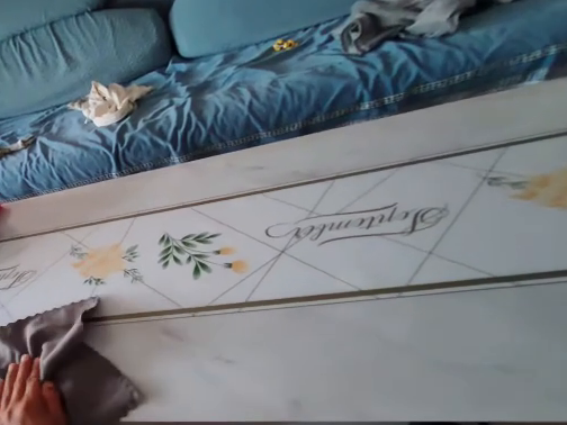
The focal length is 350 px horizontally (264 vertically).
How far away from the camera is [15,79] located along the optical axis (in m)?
1.161

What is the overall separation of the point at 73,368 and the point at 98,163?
810 mm

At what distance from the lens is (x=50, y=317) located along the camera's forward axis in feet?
1.338

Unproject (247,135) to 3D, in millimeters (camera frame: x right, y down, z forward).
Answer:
(-101, -261, 1034)

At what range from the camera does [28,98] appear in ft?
3.882

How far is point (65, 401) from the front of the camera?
30.1cm

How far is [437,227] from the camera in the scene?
1.782ft

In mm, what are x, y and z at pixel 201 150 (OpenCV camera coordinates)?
(-217, -224, 1004)

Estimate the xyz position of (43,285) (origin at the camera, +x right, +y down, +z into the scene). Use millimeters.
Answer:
(-369, 142, 465)

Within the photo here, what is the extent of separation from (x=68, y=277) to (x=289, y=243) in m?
0.345

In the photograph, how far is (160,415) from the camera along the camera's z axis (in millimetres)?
312

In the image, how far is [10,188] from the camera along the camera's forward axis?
0.916 metres

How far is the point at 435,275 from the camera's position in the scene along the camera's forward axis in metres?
0.483

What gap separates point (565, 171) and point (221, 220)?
0.414 meters

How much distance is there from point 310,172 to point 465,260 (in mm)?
277

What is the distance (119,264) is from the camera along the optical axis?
19.65 inches

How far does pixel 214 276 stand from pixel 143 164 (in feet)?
2.158
